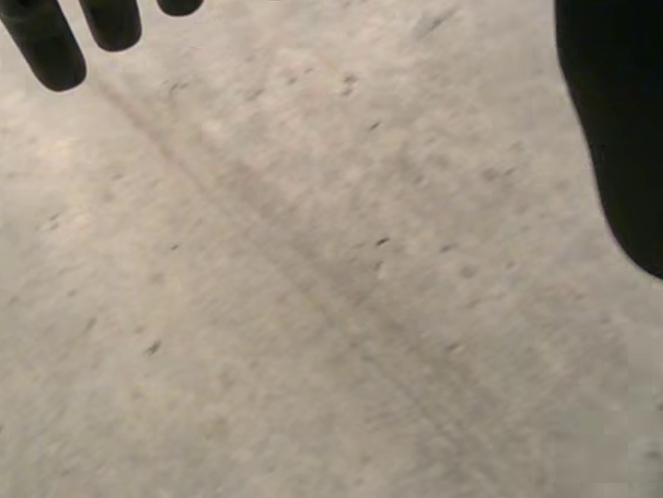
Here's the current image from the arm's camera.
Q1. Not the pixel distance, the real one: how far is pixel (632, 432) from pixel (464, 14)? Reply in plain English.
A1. The distance of pixel (632, 432) from pixel (464, 14) is about 45.0 cm.

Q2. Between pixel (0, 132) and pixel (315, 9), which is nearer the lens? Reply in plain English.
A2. Of pixel (315, 9) and pixel (0, 132), nearest the camera position is pixel (0, 132).

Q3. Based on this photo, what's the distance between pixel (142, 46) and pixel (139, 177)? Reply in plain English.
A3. Between pixel (142, 46) and pixel (139, 177), the distance is 16.3 cm.

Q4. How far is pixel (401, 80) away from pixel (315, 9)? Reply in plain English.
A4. The distance from pixel (401, 80) to pixel (315, 9) is 13.2 cm.

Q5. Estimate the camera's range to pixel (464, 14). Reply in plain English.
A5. By my estimate, pixel (464, 14) is 65.9 cm from the camera.

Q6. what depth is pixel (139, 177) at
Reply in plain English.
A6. In this image, the depth of pixel (139, 177) is roughly 54.9 cm.

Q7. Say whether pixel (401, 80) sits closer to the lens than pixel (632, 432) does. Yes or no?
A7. No.

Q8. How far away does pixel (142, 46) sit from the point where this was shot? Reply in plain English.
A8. Pixel (142, 46) sits 61.2 cm from the camera.

